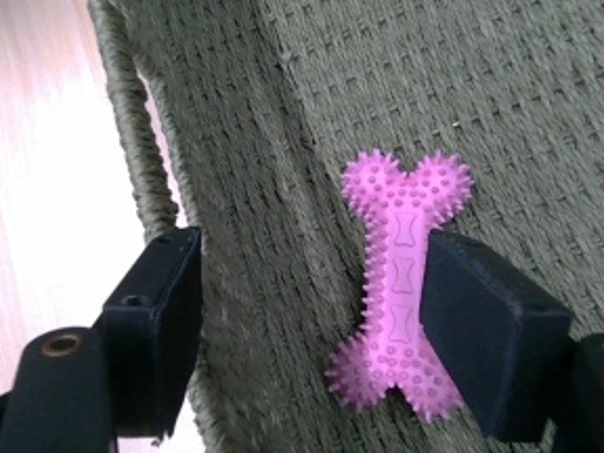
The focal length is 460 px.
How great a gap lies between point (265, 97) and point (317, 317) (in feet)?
0.408

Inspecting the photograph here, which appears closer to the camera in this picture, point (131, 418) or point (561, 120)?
point (131, 418)

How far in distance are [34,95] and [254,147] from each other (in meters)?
0.156

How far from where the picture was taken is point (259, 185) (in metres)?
0.247

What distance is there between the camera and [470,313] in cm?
8.5

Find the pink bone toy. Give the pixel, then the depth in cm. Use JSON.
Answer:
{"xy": [399, 290], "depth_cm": 19.9}

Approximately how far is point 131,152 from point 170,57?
144 millimetres

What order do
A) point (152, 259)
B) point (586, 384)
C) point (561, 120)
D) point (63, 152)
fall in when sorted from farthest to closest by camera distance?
point (63, 152) → point (561, 120) → point (152, 259) → point (586, 384)

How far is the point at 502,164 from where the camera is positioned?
0.769 feet

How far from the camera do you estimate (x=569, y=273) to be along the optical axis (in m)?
0.221

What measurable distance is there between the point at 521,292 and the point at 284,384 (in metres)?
0.170

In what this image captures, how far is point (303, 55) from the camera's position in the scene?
0.258 metres

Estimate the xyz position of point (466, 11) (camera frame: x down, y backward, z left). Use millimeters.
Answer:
(-116, -252, -88)

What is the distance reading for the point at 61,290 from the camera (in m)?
0.254

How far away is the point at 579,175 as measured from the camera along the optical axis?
0.229 m

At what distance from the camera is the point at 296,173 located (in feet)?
0.804

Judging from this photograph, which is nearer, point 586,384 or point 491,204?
point 586,384

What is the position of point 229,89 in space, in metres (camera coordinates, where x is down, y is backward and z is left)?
(-0.079, -0.261, 0.042)
